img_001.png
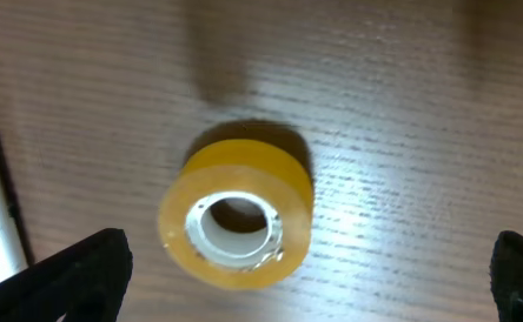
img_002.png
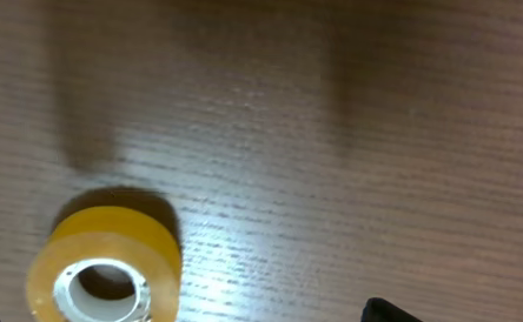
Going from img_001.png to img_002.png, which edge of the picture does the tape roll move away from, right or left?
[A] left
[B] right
[B] right
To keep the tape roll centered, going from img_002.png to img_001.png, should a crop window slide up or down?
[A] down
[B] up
[B] up
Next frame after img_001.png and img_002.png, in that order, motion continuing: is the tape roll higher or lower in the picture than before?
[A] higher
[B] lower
[B] lower
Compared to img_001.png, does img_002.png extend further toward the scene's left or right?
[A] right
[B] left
[A] right
